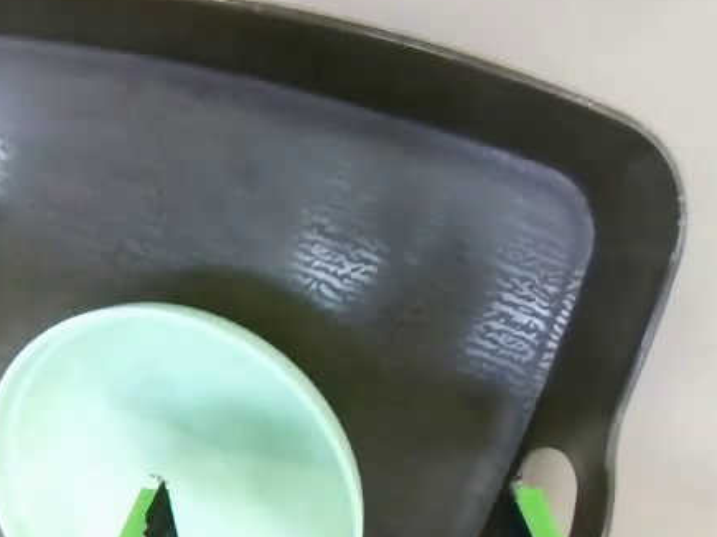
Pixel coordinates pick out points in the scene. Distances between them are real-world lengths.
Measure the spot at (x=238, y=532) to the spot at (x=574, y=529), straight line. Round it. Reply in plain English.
~11 centimeters
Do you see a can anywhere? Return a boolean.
False
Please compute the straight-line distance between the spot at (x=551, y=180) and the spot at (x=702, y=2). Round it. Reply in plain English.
It's about 9 centimeters.
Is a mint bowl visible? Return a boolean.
True
